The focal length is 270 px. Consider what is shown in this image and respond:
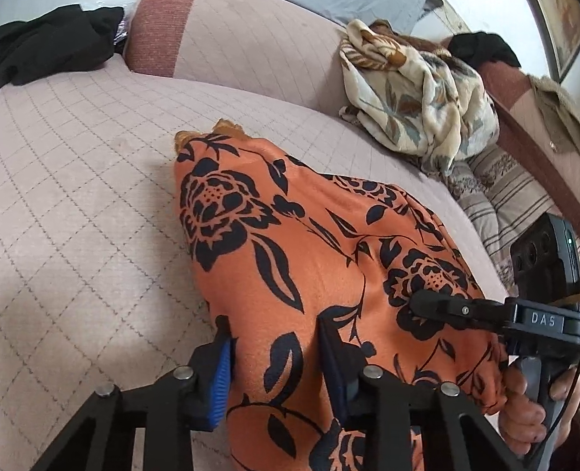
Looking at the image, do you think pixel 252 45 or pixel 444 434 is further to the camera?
pixel 252 45

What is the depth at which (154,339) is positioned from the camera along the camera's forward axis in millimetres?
138

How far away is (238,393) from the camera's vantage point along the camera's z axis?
0.301 feet

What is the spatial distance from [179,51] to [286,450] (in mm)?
529

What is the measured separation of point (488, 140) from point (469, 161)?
11.1 cm

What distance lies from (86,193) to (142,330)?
12.6 centimetres

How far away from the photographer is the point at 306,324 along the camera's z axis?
4.30 inches

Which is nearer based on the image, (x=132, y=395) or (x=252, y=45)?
(x=132, y=395)

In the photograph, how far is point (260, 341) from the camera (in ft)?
0.325

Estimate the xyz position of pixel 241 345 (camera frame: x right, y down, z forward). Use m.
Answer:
(-0.019, 0.044, 0.098)

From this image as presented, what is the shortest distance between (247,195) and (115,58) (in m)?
0.448

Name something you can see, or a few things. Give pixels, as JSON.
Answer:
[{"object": "quilted pink sofa seat", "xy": [38, 217]}]

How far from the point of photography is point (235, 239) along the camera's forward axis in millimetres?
128

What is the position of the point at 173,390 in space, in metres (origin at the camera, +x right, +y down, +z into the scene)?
(-0.034, 0.046, 0.064)

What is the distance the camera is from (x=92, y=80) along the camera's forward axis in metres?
0.257

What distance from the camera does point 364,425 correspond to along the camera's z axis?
0.064m

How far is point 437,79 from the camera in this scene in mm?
452

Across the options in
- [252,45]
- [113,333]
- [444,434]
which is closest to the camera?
[444,434]
